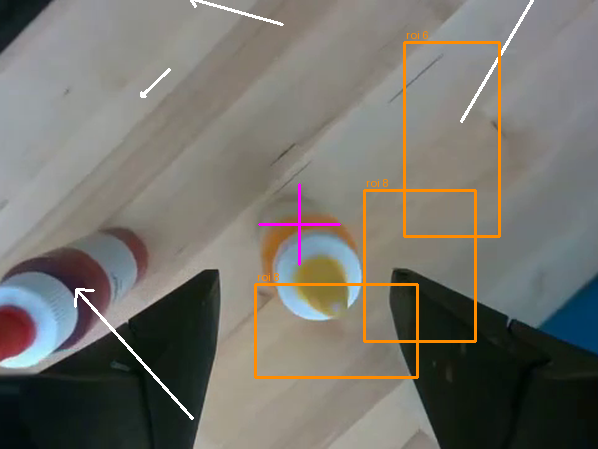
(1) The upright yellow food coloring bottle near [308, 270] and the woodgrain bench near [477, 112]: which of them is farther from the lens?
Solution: the woodgrain bench
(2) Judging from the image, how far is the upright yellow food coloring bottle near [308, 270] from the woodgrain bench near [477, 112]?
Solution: approximately 15.5 cm
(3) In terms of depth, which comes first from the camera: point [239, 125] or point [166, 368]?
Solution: point [166, 368]
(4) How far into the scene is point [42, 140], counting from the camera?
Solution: approximately 19.9 cm
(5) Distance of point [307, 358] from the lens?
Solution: approximately 22.9 cm
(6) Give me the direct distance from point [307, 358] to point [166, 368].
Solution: approximately 17.4 cm
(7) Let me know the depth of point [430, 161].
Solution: approximately 22.2 cm
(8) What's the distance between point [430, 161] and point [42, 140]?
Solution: approximately 20.3 cm
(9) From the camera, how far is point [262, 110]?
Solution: approximately 20.9 cm
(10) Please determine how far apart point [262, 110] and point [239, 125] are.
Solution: approximately 1.4 cm
